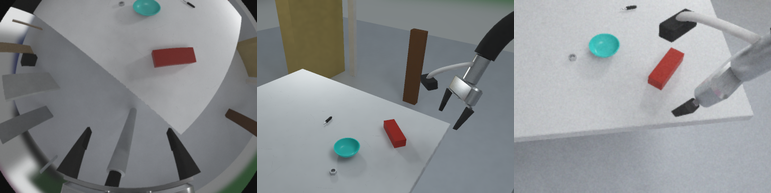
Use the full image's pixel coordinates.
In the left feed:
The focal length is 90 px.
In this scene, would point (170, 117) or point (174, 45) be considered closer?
point (174, 45)

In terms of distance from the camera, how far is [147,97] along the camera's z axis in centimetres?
25.4

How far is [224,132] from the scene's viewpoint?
1028 mm

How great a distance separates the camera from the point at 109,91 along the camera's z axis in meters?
1.190

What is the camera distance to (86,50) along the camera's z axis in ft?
0.829

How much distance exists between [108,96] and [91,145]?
1.005 m

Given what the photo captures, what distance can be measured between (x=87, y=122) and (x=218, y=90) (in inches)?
85.93

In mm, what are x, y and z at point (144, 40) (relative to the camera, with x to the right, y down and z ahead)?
(46, -157, 225)

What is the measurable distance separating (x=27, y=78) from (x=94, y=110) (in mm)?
1247

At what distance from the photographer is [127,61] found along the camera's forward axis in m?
0.243

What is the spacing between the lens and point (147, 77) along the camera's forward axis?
0.244m

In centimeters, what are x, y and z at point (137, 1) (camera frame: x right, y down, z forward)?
(2.8, -29.7, 17.8)

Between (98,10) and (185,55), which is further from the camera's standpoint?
(98,10)

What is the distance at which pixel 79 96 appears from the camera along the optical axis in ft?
4.181

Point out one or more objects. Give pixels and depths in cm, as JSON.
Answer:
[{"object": "nut", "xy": [121, 2], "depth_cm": 19.8}, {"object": "bowl", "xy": [146, 7], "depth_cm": 19.5}, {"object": "block", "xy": [173, 57], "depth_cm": 19.5}]

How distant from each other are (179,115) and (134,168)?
5.804ft

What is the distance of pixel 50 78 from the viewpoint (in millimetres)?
1232

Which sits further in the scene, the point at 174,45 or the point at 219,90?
the point at 219,90
